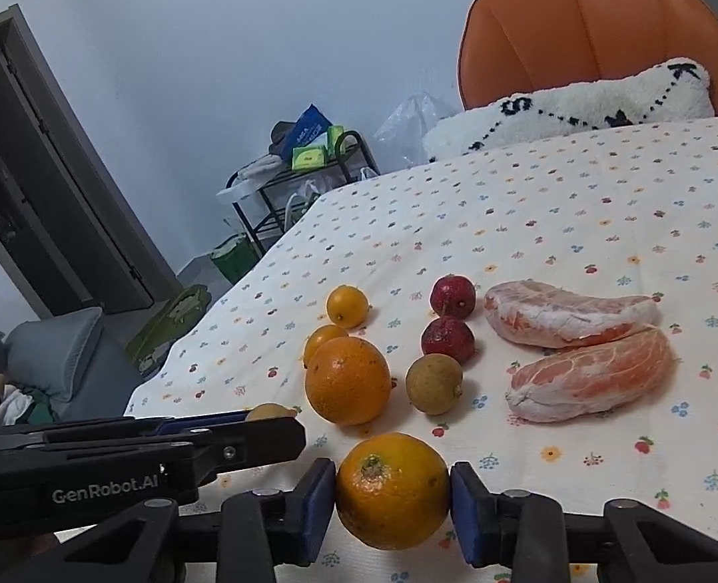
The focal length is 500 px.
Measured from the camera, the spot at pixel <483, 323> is 25.5 centimeters away.
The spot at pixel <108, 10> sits 200.0 centimeters from the camera.
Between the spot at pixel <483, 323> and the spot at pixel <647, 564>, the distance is 20.0 centimeters.
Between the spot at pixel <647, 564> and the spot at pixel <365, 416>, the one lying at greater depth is the spot at pixel <365, 416>.
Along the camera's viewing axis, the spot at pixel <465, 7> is 154.1 centimeters out.
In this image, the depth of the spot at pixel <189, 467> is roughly 13.7 centimeters.
